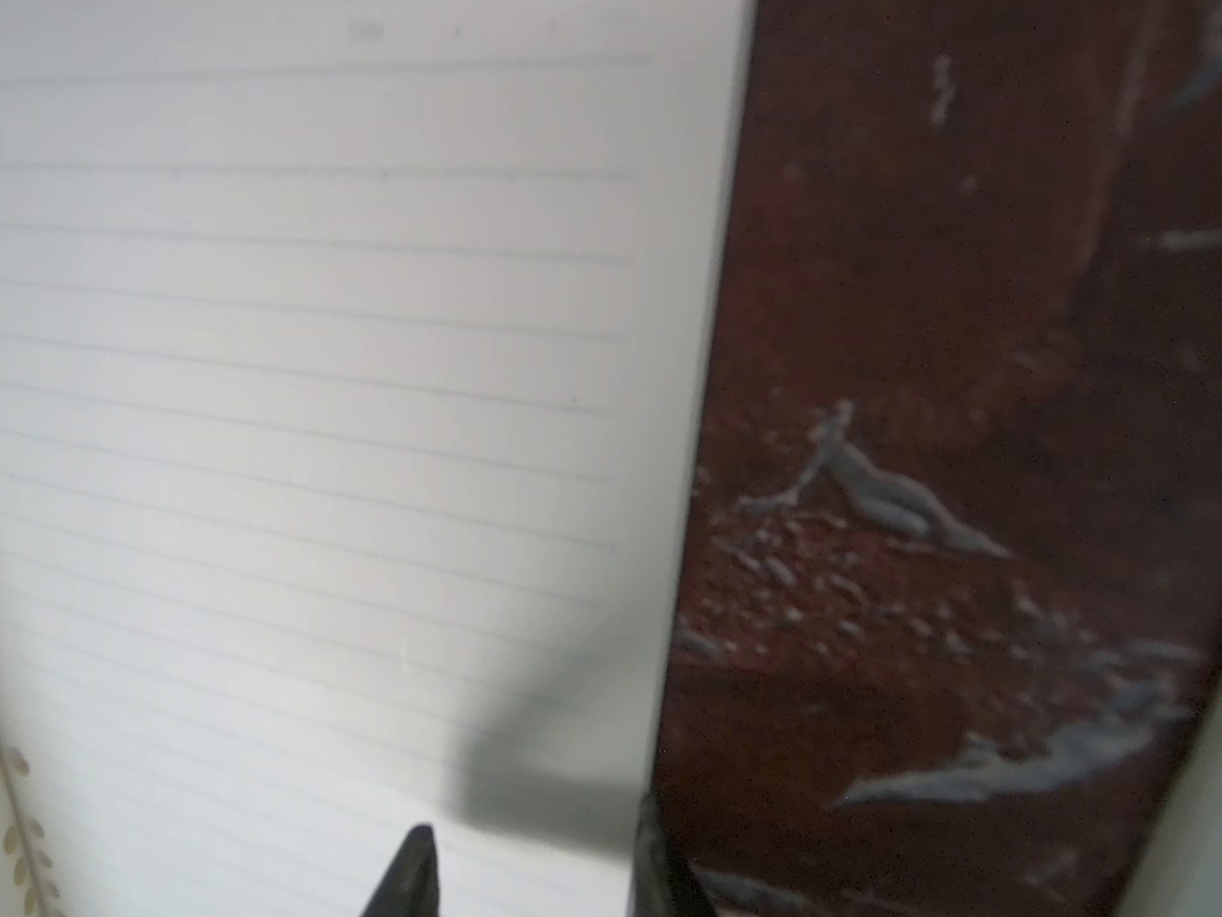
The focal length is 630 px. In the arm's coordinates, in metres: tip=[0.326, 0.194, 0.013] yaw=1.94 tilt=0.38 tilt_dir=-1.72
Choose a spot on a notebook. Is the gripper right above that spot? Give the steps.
Notebook: at (183, 284)
Spot straight below the gripper: (548, 826)
Error right in the picture ≈ -0.050 m
Error up in the picture ≈ 0.077 m
Picture right, in the arm's axes = (cos(yaw), sin(yaw)) = (cos(1.94), sin(1.94)) = (-0.361, 0.933)
Picture up, in the arm's axes = (-sin(yaw), cos(yaw)) = (-0.933, -0.361)
Move = error right × picture right + error up × picture up = -0.050 × (-0.361, 0.933) + 0.077 × (-0.933, -0.361) = (-0.054, -0.074) m
Goal = tip + move = (0.326, 0.194) + (-0.054, -0.074) = (0.272, 0.120) m
Length of the move = √((-0.054)² + (-0.074)²) = 0.092 m
Lined up (within 0.02 m)? 0.092 ≥ 0.02, so no
